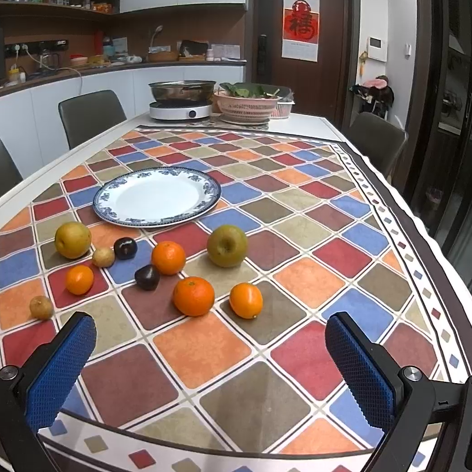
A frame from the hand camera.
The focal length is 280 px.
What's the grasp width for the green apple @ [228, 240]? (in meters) About 0.046 metres, judging by the image.
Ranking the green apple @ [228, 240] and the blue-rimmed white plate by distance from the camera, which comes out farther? The farther one is the blue-rimmed white plate.
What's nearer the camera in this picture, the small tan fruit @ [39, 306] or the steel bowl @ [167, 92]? The small tan fruit is the nearer one.
